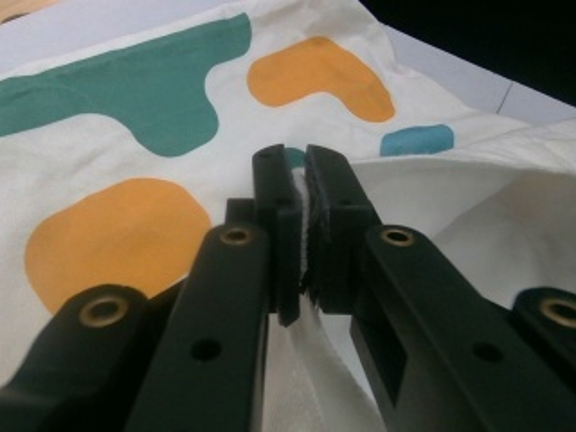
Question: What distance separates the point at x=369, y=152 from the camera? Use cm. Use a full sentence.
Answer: The camera sees the point at x=369, y=152 at a depth of 28.5 cm.

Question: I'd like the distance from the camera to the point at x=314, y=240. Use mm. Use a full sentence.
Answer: The point at x=314, y=240 sits 94 mm from the camera.

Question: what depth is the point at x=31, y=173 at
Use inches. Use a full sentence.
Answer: Measured from the camera, the point at x=31, y=173 is 7.9 in away.

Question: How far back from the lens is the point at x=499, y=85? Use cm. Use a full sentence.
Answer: Along the camera's viewing axis, the point at x=499, y=85 is 39.5 cm out.

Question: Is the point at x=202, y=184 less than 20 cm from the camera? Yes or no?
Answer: No

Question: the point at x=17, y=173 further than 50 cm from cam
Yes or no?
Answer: No

